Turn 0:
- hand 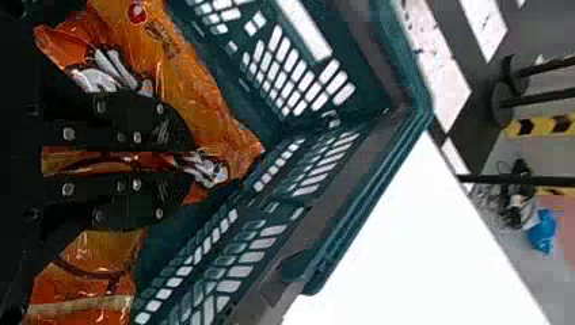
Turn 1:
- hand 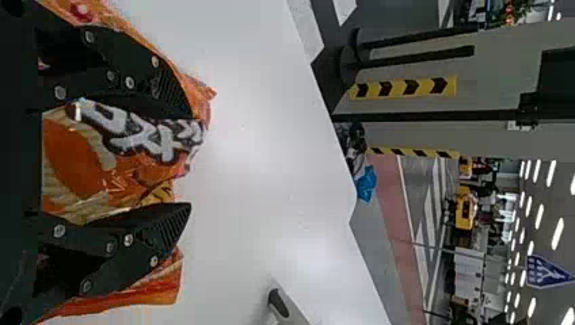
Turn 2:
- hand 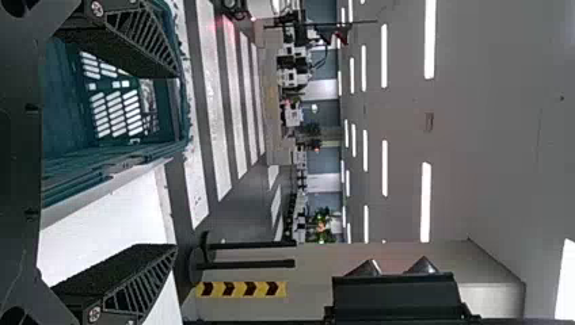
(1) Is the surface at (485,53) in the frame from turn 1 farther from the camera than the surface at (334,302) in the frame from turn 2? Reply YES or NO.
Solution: YES
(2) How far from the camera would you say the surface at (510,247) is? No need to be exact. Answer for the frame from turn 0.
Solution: 213 cm
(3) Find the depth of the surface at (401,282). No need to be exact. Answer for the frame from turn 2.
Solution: 171 cm
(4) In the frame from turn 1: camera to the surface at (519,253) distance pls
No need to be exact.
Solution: 1039 cm
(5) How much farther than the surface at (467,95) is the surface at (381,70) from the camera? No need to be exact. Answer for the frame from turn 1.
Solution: 44 cm
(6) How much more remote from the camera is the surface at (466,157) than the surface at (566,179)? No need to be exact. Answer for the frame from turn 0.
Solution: 56 cm
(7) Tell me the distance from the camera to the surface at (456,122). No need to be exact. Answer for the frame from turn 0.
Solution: 180 cm
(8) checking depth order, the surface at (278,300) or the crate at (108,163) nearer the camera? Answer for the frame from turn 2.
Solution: the crate at (108,163)
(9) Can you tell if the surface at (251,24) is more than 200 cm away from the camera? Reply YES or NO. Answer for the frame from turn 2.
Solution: YES
